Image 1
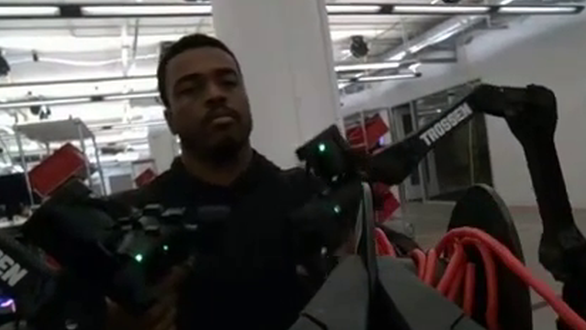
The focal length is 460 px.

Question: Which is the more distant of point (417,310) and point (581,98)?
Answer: point (581,98)

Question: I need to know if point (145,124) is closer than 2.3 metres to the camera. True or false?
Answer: False.

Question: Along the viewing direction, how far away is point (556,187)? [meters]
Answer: 0.68

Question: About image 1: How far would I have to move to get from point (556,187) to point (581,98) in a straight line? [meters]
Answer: 4.85

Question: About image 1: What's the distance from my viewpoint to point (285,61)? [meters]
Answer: 2.60

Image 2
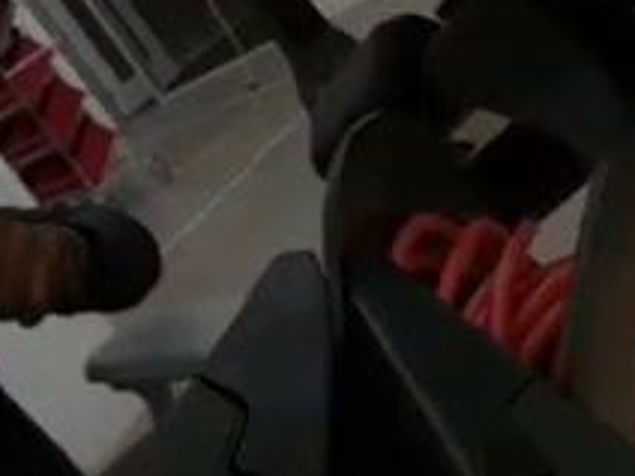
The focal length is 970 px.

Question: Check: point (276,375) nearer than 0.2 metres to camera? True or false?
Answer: True.

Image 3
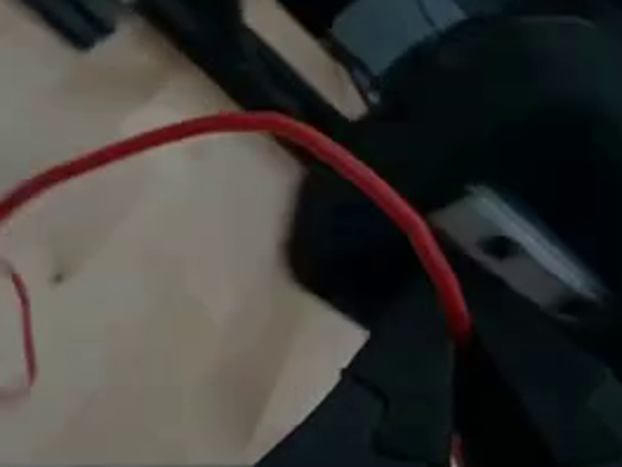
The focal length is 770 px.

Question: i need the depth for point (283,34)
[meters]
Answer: 0.69

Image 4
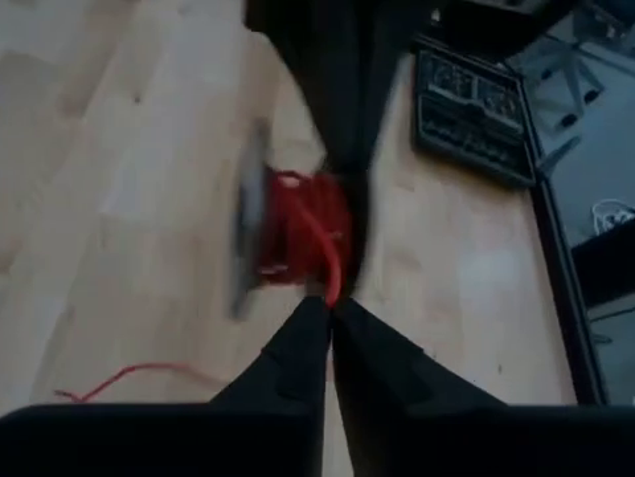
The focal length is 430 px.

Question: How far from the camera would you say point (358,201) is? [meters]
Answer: 0.14

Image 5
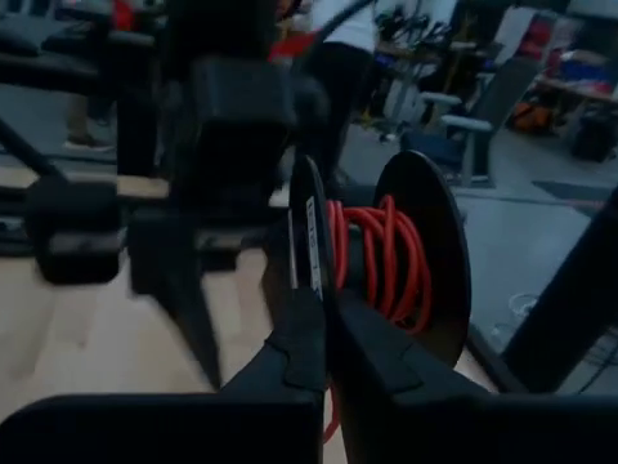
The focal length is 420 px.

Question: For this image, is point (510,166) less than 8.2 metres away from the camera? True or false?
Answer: True.

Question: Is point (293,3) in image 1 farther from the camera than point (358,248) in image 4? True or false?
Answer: True.

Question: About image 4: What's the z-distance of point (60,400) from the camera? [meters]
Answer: 0.27

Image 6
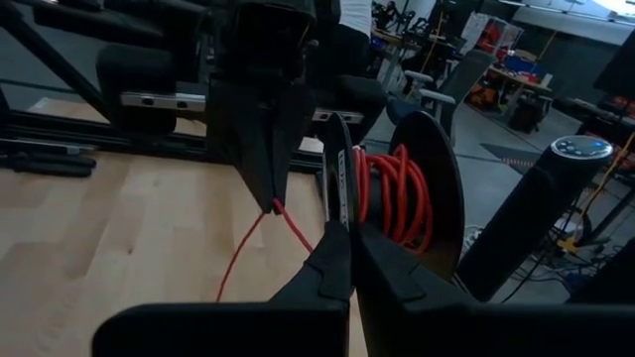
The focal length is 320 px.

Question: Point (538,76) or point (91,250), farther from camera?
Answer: point (538,76)

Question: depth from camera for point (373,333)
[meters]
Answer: 0.08

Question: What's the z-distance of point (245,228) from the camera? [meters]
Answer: 0.52

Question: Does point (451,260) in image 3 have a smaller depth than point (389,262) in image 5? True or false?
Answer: True.

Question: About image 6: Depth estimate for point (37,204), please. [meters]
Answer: 0.43

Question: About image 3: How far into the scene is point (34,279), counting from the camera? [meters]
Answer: 0.39

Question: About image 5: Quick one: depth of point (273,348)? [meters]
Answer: 0.07

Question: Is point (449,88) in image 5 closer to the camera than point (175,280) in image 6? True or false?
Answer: False.

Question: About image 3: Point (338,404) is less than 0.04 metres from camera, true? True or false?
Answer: False.

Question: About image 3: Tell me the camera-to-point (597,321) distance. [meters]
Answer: 0.13

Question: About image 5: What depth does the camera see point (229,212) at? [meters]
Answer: 0.22

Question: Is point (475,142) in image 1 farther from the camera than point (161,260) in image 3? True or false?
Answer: True.

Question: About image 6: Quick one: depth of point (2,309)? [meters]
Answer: 0.32

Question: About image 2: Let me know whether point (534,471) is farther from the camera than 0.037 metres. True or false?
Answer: True.

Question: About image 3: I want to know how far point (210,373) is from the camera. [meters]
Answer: 0.44

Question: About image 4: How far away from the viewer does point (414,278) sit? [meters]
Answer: 0.43

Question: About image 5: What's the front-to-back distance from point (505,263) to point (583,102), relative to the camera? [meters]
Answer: 2.59

